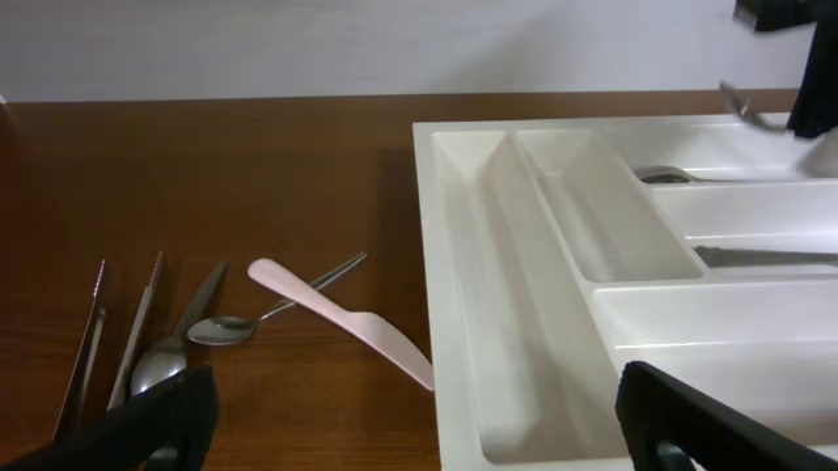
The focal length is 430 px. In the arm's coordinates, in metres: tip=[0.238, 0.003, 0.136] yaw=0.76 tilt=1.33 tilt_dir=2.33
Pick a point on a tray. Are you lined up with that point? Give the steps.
Tray: pixel (574, 288)
Spot straight below the gripper: below the picture
Gap right in the picture ≈ 0.095 m
Gap up in the picture ≈ 0.128 m
Picture right, in the arm's axes = (cos(yaw), sin(yaw)) = (cos(0.76), sin(0.76)) = (0.725, 0.689)
Picture up, in the arm's axes = (-sin(yaw), cos(yaw)) = (-0.689, 0.725)
Move = gap right × picture right + gap up × picture up = 0.095 × (0.725, 0.689) + 0.128 × (-0.689, 0.725) = (-0.019, 0.158) m
Target = tip + move = (0.238, 0.003) + (-0.019, 0.158) = (0.219, 0.161) m
Length of the move = √((-0.019)² + 0.158²) = 0.159 m
Lined up (within 0.02 m)? 0.159 ≥ 0.02, so no
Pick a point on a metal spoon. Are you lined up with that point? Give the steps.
Metal spoon: pixel (219, 331)
Spot straight below the gripper: below the picture
Gap right in the picture ≈ -0.132 m
Gap up in the picture ≈ 0.121 m
Picture right, in the arm's axes = (cos(yaw), sin(yaw)) = (cos(0.76), sin(0.76)) = (0.725, 0.689)
Picture up, in the arm's axes = (-sin(yaw), cos(yaw)) = (-0.689, 0.725)
Move = gap right × picture right + gap up × picture up = -0.132 × (0.725, 0.689) + 0.121 × (-0.689, 0.725) = (-0.179, -0.003) m
Target = tip + move = (0.238, 0.003) + (-0.179, -0.003) = (0.059, 0.000) m
Length of the move = √((-0.179)² + (-0.003)²) = 0.179 m
Lined up (within 0.02 m)? 0.179 ≥ 0.02, so no
